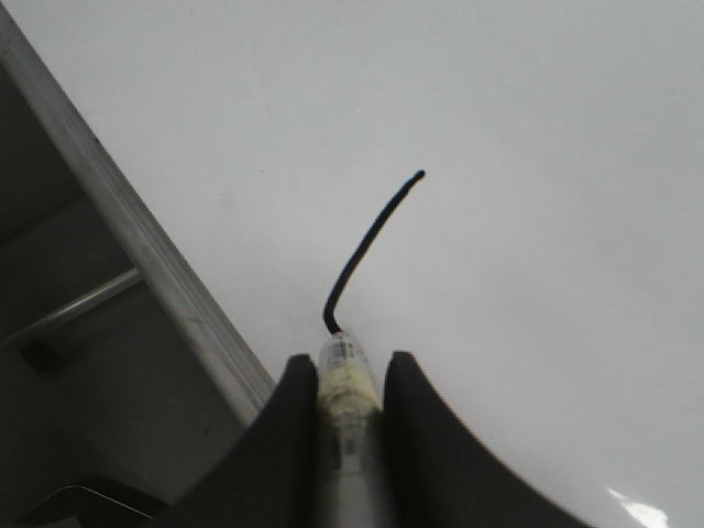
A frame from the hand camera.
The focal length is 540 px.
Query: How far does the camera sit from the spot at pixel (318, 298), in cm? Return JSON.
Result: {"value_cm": 19.6}
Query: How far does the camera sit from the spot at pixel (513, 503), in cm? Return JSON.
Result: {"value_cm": 6.6}
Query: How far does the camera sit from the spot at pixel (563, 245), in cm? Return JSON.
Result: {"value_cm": 17.5}
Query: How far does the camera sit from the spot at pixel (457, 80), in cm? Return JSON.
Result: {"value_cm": 19.5}
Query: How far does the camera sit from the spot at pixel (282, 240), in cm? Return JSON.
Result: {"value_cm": 20.3}
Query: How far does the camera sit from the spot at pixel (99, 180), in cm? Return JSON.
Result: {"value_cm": 23.5}
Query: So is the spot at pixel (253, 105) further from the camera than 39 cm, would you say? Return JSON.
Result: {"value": false}
